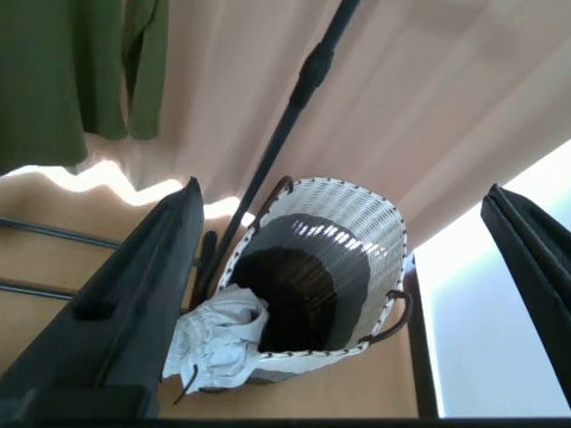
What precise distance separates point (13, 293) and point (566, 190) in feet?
4.337

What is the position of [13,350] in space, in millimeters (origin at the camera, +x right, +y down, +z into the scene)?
(-564, 284, 841)

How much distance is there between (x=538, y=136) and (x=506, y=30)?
0.282 meters

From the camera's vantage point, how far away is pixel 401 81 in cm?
84.5

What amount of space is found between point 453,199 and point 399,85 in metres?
0.430

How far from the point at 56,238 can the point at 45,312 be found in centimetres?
17.2

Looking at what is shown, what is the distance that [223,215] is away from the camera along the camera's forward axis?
48.99 inches

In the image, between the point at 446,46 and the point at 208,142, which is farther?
the point at 208,142

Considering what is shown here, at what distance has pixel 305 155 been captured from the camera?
1060 mm

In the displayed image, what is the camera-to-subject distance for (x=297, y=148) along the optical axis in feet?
3.416

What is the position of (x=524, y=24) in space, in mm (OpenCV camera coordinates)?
(449, -358, 685)

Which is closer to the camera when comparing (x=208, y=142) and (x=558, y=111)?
(x=558, y=111)

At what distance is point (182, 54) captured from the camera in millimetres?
828

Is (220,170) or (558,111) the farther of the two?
(220,170)

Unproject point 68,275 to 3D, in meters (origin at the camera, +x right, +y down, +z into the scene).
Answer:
(-0.500, 0.142, 0.929)

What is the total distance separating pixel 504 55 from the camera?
74.2cm

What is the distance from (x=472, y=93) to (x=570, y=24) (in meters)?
0.213

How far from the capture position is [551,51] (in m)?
0.704

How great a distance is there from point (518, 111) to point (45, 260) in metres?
1.125

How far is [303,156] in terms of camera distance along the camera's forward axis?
3.495ft

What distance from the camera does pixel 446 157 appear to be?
38.94 inches
